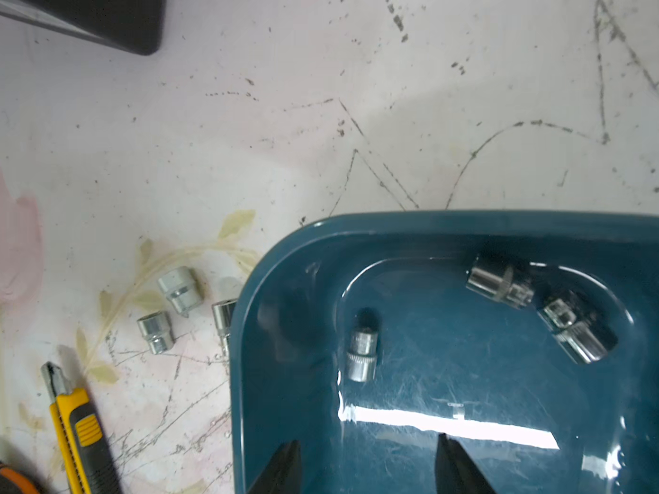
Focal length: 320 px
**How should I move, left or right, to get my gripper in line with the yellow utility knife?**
Left.

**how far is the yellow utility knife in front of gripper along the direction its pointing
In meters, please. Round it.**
~0.10 m.

